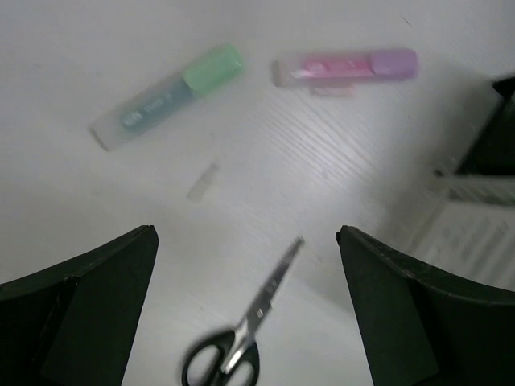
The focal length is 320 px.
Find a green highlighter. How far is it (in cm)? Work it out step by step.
Pixel: (142, 112)
Edge pixels: (97, 140), (239, 54)
Apparent size = sqrt((239 - 97)**2 + (140 - 54)**2) = 166 px
Real size ~ 12.2 cm
Depth = focal length * real size / apparent size = 320 * 12.2 / 166 = 23.5 cm
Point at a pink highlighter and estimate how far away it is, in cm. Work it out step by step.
Pixel: (304, 70)
Edge pixels: (277, 72), (417, 65)
Apparent size = sqrt((417 - 277)**2 + (72 - 65)**2) = 140 px
Real size ~ 11.6 cm
Depth = focal length * real size / apparent size = 320 * 11.6 / 140 = 26.5 cm
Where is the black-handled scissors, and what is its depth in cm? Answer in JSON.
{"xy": [235, 345], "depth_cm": 26.2}
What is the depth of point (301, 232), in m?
0.268
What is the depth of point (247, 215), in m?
0.258
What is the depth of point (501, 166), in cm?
23.9
